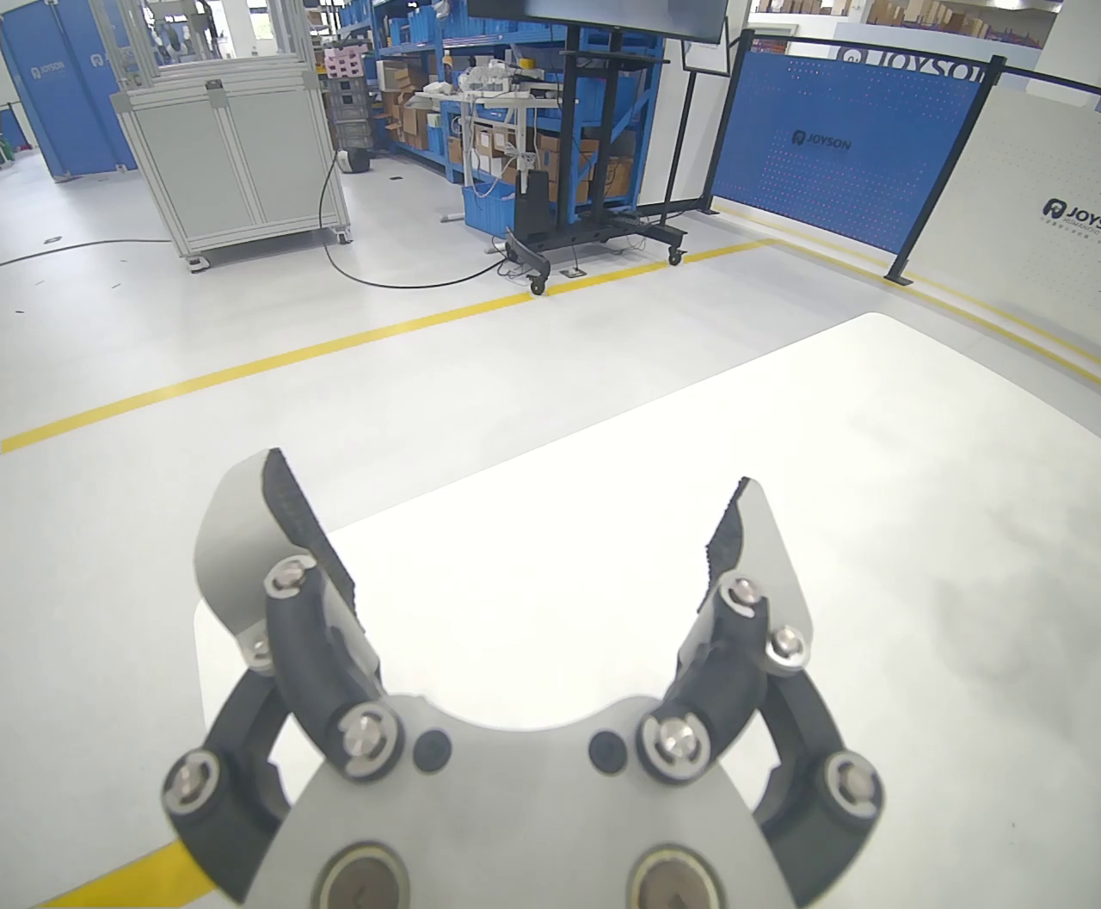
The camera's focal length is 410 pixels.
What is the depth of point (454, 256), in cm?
243.9
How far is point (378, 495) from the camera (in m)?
1.154
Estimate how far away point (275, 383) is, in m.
1.502
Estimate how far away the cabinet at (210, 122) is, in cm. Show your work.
True span ≈ 96.7 cm
Edges: (126, 140), (321, 99)
Apparent span = √((321 − 126)² + (140 − 99)²) = 199 px
Distance = focal length × true span ÷ apparent span = 410 × 96.7 ÷ 199 = 199.2 cm
